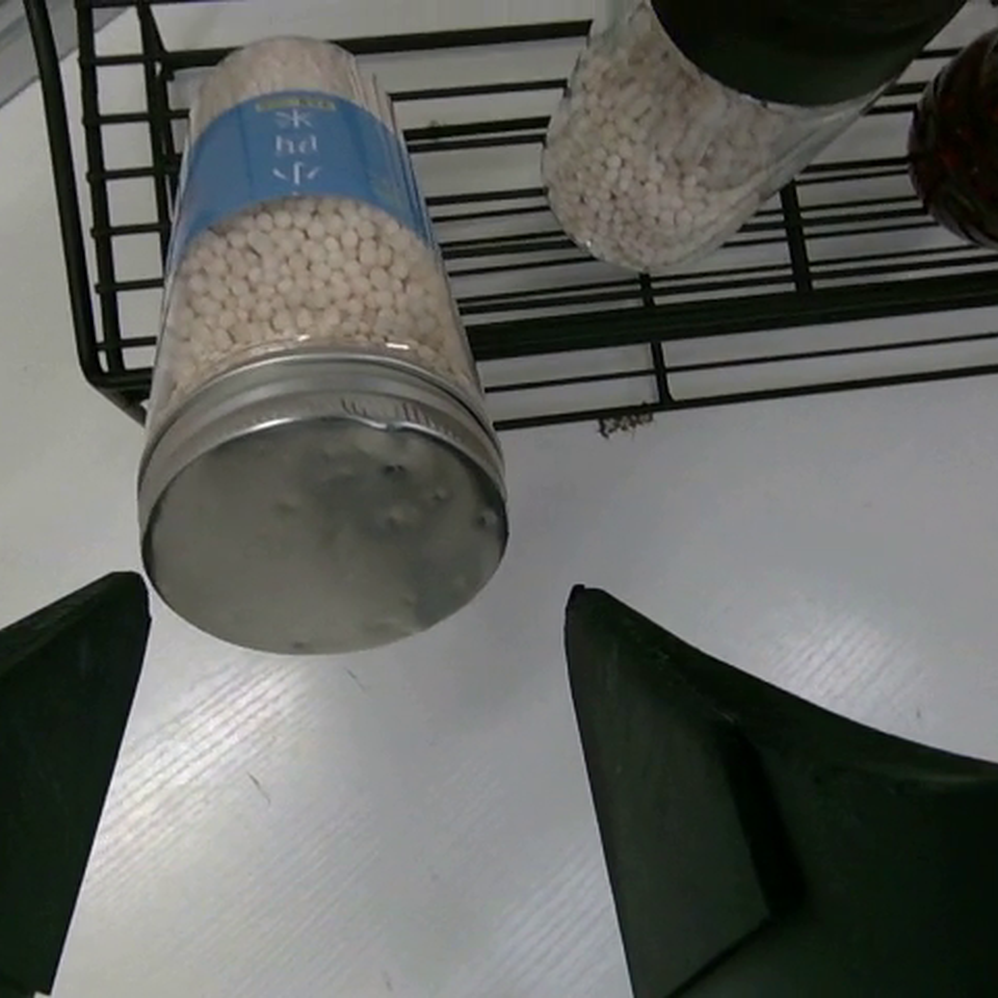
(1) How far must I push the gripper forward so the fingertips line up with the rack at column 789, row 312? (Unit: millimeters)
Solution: 105
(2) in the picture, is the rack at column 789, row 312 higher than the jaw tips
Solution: yes
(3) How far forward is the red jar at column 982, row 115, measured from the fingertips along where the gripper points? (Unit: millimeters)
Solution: 145
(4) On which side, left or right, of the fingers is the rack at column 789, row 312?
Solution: right
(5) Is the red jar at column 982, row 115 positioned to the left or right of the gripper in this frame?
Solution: right
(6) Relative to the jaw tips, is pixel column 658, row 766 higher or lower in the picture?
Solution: lower
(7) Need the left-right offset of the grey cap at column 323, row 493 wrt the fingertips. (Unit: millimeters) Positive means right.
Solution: -3
